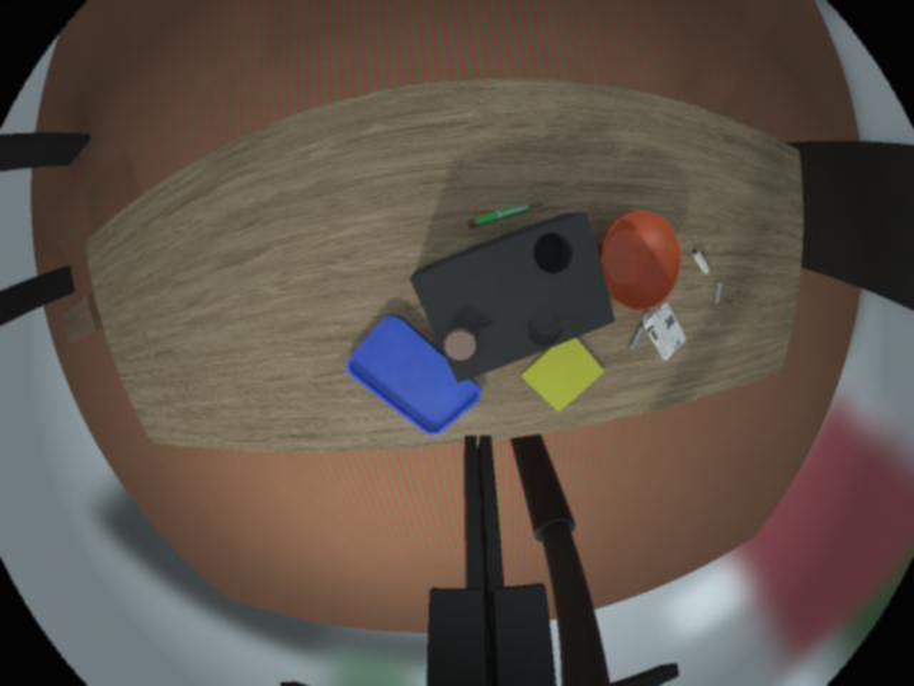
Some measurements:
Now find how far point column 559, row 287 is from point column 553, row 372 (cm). 14.7
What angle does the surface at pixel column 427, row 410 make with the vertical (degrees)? 90
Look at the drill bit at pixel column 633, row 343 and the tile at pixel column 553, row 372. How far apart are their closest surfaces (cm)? 5.0
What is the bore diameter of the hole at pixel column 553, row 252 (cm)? 4.4
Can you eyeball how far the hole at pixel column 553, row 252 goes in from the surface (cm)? 4.0
